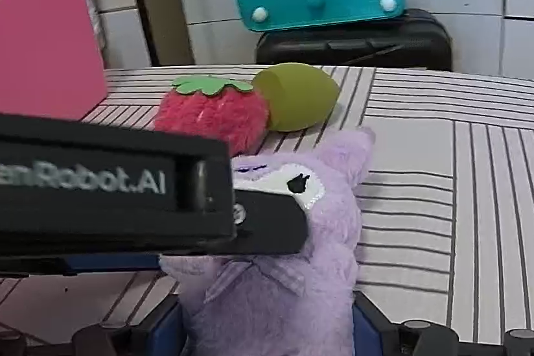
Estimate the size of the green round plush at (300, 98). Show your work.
Real size ≈ 3.8 cm
Edges: (288, 62), (310, 126)
Size in pixels = √((310 - 288)² + (126 - 62)²) = 68 px
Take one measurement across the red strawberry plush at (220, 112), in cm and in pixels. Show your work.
Real size ≈ 5.8 cm
Edges: (167, 94), (266, 128)
Size in pixels = √((266 - 167)² + (128 - 94)²) = 105 px
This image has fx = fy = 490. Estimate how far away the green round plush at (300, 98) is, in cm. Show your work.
Depth = focal length × real size / size in pixels = 490 × 3.8 / 68 = 27.4 cm
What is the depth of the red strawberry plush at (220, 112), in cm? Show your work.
Depth = focal length × real size / size in pixels = 490 × 5.8 / 105 = 27.1 cm
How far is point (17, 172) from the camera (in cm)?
6.5
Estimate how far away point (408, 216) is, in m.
0.206
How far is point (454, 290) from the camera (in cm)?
16.9
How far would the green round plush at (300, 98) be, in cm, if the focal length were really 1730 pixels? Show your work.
Depth = focal length × real size / size in pixels = 1730 × 3.8 / 68 = 96.7 cm
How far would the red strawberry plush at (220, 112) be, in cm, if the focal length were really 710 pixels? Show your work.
Depth = focal length × real size / size in pixels = 710 × 5.8 / 105 = 39.2 cm
